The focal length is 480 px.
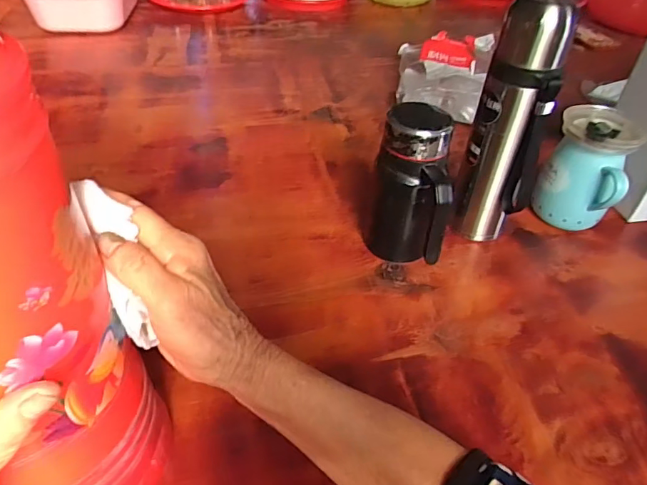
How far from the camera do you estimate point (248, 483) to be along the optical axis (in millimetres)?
342

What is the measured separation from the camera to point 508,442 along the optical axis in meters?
0.380

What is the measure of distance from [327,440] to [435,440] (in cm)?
6.5

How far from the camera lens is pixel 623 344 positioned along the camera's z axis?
45.0 cm

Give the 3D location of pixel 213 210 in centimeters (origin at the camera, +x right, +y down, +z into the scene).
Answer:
(-13.1, -3.9, 57.4)

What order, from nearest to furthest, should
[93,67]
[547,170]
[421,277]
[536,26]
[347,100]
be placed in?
[536,26] → [421,277] → [547,170] → [347,100] → [93,67]

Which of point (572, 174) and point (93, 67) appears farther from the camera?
point (93, 67)

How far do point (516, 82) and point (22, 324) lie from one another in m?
0.423

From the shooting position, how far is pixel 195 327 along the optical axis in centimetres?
25.5

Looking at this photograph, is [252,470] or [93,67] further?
[93,67]

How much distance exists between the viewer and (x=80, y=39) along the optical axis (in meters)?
1.016

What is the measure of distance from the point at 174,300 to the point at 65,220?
67mm

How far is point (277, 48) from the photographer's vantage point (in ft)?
3.235

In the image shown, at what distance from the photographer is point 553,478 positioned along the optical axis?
1.188 feet

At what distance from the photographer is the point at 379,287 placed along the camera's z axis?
0.493 m

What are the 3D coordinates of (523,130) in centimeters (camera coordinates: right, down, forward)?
(19.2, -10.7, 46.0)

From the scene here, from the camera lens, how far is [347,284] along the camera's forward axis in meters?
0.491

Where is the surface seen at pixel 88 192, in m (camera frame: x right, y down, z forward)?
(-0.125, -0.027, 0.255)

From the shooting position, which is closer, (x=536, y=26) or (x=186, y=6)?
(x=536, y=26)

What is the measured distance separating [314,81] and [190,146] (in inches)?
11.00

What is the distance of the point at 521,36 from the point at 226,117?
17.54 inches

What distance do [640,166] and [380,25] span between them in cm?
73.9

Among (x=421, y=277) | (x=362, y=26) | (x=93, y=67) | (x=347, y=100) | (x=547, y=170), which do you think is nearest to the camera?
(x=421, y=277)
